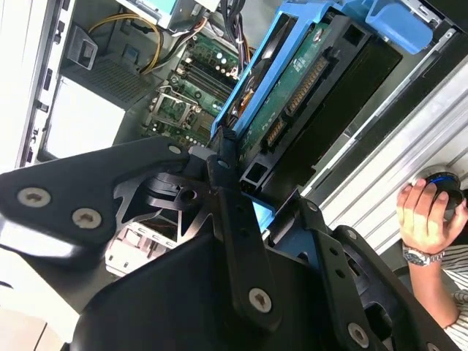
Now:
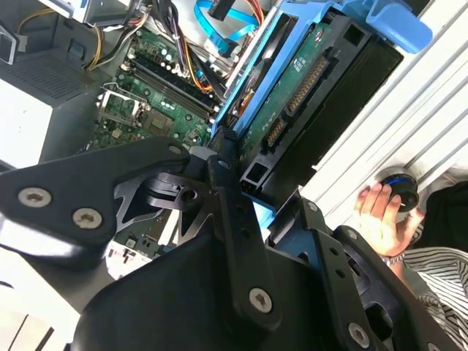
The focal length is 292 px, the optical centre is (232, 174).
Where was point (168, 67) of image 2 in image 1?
[223, 70]
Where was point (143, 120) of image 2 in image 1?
[193, 122]
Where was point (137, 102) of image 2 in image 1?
[188, 104]
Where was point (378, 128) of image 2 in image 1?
[423, 127]
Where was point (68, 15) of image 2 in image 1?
[155, 22]
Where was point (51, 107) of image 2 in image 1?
[124, 111]
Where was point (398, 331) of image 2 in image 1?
on the gripper
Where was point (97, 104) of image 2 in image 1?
[151, 107]
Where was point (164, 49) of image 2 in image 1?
[219, 53]
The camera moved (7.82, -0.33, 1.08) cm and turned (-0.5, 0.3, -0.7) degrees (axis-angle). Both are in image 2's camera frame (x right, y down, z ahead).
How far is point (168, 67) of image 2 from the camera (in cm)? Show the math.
Match in image 1: (223, 70)
Lens distortion: small
Without the rotation = (223, 70) rotated by (0.5, -0.3, 0.7) degrees = (223, 67)
Disparity in x = 223 − 168 = 55 px
Pixels from centre = 223 − 232 = -9 px
Depth = (focal length × move right − pixels from centre × move ahead) / disparity = (292 × 7.82 − (-9) × 1.08) / 55 = (2283.44 − (-9.72)) / 55 = 2293.16 / 55 = 41.7 cm
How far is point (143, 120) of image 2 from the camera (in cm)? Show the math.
Match in image 1: (193, 122)
Lens distortion: small
Without the rotation = (193, 122) rotated by (0.5, -0.3, 0.7) degrees = (192, 119)
Disparity in x = 192 − 143 = 49 px
Pixels from centre = 192 − 232 = -40 px
Depth = (focal length × move right − pixels from centre × move ahead) / disparity = (292 × 7.82 − (-40) × 1.08) / 49 = (2283.44 − (-43.2)) / 49 = 2326.64 / 49 = 47.5 cm
